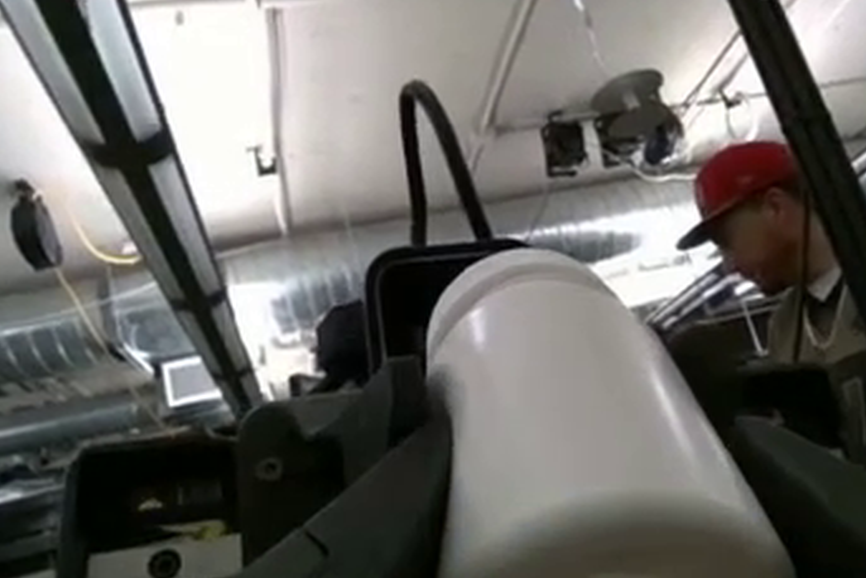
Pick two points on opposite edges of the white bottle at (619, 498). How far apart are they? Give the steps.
Physical size ≈ 3.1 cm
Edges: (450, 498), (756, 498)
Size in pixels = 756 - 450 = 306 px
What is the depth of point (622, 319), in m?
0.111
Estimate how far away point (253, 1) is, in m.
2.860
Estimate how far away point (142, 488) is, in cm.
18.2
